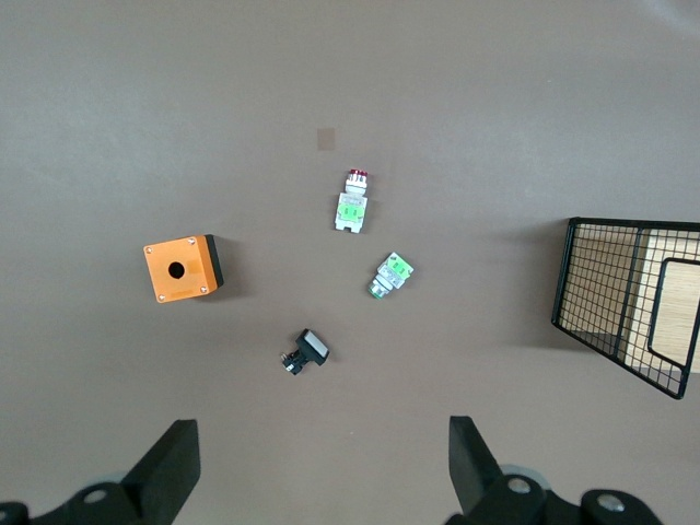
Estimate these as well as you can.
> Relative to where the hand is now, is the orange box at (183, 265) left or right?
From what I can see, left.
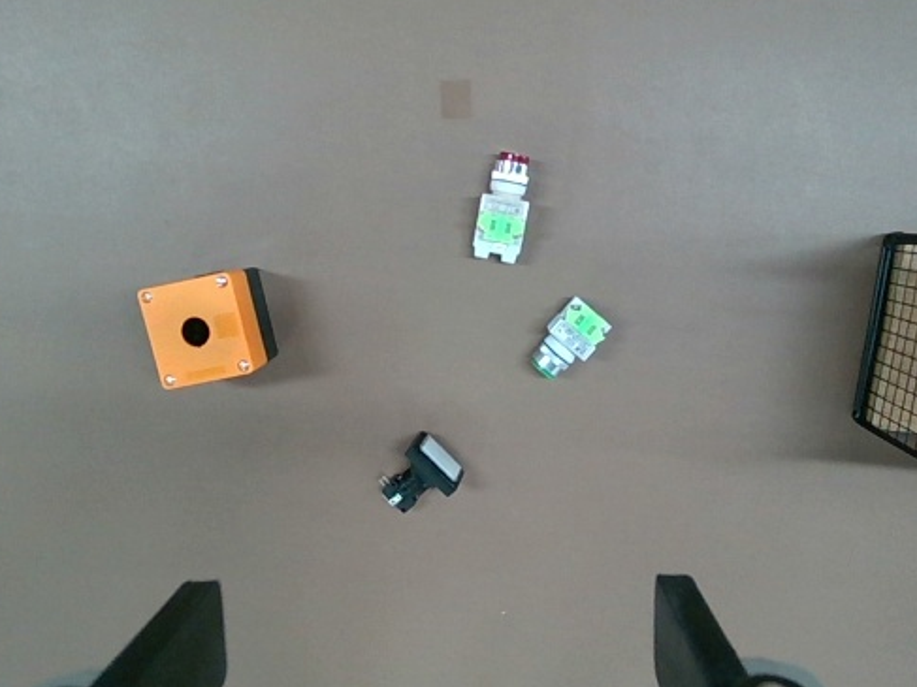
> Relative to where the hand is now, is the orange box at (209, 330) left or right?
From what I can see, left.
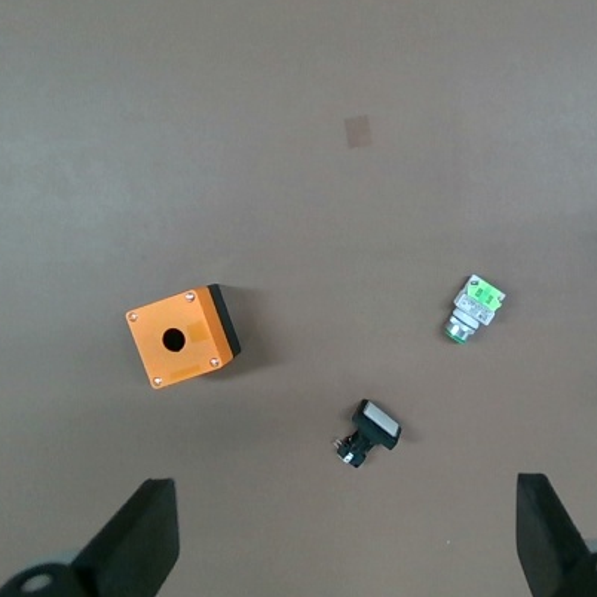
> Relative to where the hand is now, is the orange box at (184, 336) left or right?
From what I can see, left.
